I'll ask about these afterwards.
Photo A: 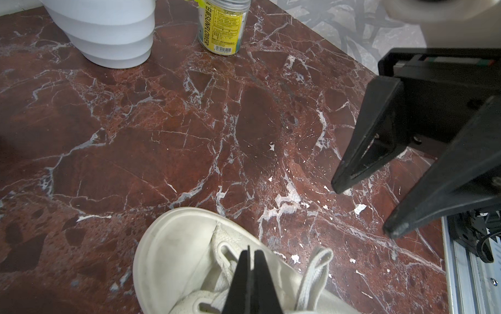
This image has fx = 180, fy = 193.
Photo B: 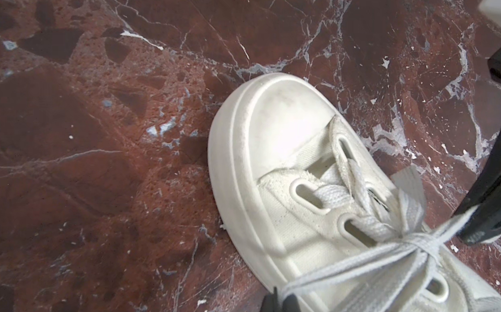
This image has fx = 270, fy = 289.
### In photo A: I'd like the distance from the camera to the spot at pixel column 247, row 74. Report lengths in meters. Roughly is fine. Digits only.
0.34

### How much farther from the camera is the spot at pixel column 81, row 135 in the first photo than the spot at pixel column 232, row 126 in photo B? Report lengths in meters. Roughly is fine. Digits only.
0.06

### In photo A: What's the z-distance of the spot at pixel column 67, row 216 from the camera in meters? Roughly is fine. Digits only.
0.18

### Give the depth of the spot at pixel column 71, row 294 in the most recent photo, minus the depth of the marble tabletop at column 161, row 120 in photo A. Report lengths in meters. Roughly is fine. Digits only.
-0.10

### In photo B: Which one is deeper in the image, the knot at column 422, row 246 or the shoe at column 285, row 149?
shoe

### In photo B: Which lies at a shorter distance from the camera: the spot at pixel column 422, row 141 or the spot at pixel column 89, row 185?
spot at pixel column 89, row 185

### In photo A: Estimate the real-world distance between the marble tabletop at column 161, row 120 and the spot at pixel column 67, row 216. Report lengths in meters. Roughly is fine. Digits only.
0.13

